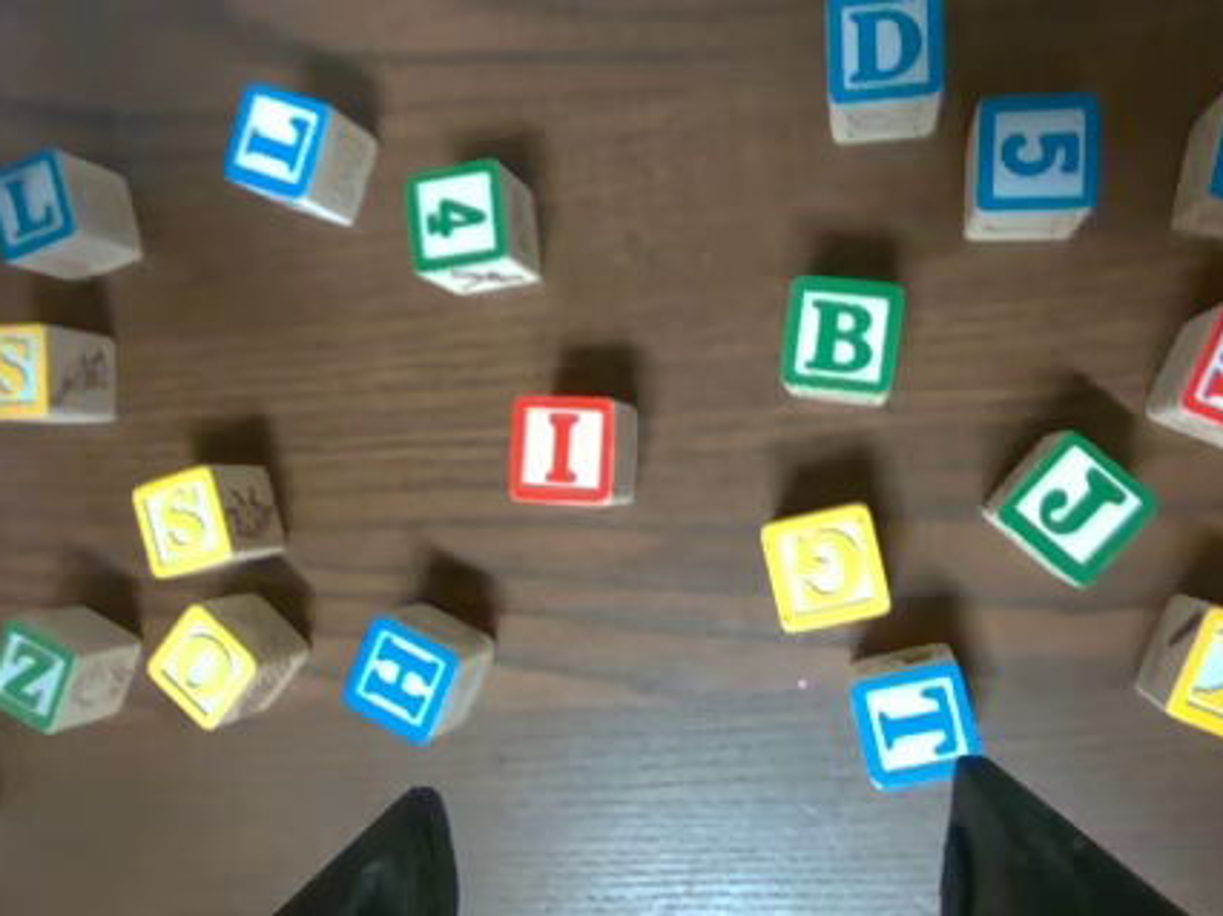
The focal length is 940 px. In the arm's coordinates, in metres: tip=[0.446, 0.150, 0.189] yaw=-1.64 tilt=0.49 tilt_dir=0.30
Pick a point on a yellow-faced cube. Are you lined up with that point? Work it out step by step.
Yellow-faced cube: pixel (828, 572)
Spot straight below the gripper: (799, 644)
Gap right in the picture ~ 0.010 m
Gap up in the picture ~ 0.023 m
Picture right, in the arm's axes = (cos(yaw), sin(yaw)) = (cos(-1.64), sin(-1.64)) = (-0.069, -0.998)
Picture up, in the arm's axes = (-sin(yaw), cos(yaw)) = (0.998, -0.069)
Move = gap right * picture right + gap up * picture up = 0.010 * (-0.069, -0.998) + 0.023 * (0.998, -0.069) = (0.022, -0.012) m
Target = tip + move = (0.446, 0.150) + (0.022, -0.012) = (0.468, 0.138) m
Length of the move = sqrt(0.022**2 + (-0.012)**2) = 0.025 m
Lined up (within 0.02 m)? 0.025 >= 0.02, so no
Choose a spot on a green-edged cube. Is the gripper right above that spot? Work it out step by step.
Green-edged cube: pixel (1069, 503)
Spot straight below the gripper: (799, 644)
Gap right in the picture ~ 0.072 m
Gap up in the picture ~ 0.042 m
Picture right, in the arm's axes = (cos(yaw), sin(yaw)) = (cos(-1.64), sin(-1.64)) = (-0.069, -0.998)
Picture up, in the arm's axes = (-sin(yaw), cos(yaw)) = (0.998, -0.069)
Move = gap right * picture right + gap up * picture up = 0.072 * (-0.069, -0.998) + 0.042 * (0.998, -0.069) = (0.037, -0.075) m
Target = tip + move = (0.446, 0.150) + (0.037, -0.075) = (0.483, 0.075) m
Length of the move = sqrt(0.037**2 + (-0.075)**2) = 0.084 m
Lined up (within 0.02 m)? 0.084 >= 0.02, so no
